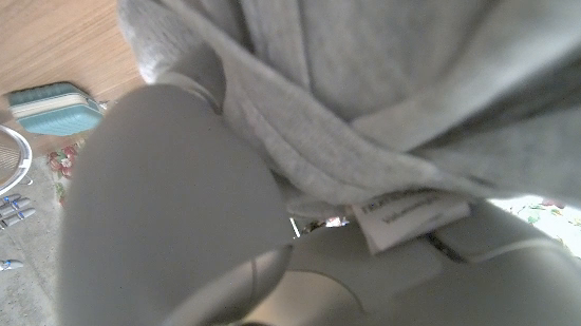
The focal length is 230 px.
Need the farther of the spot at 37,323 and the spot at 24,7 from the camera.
spot at 37,323
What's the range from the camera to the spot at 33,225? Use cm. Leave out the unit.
65.9
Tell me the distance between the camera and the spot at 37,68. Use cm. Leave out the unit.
24.9
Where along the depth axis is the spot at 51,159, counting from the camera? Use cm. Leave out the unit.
73.4
